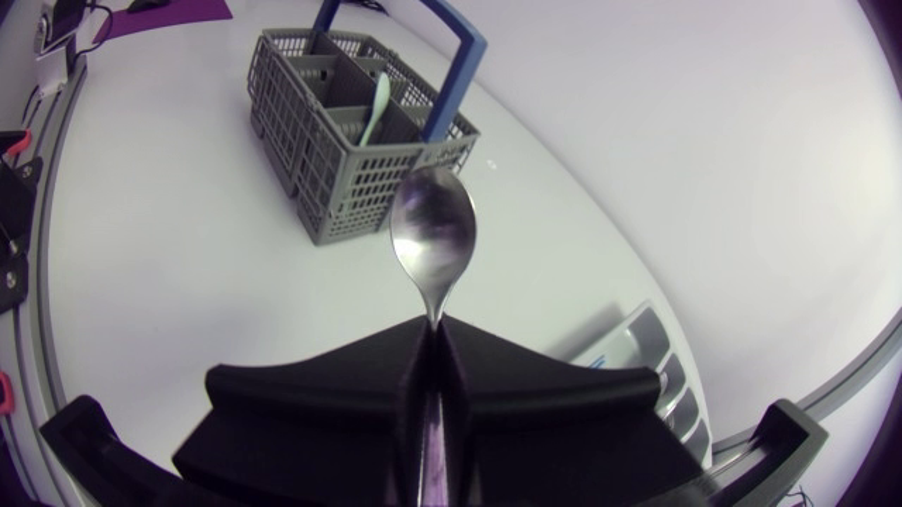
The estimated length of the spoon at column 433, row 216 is 51 millimetres.
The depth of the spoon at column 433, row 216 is 100 millimetres.
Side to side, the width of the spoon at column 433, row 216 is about 24 millimetres.
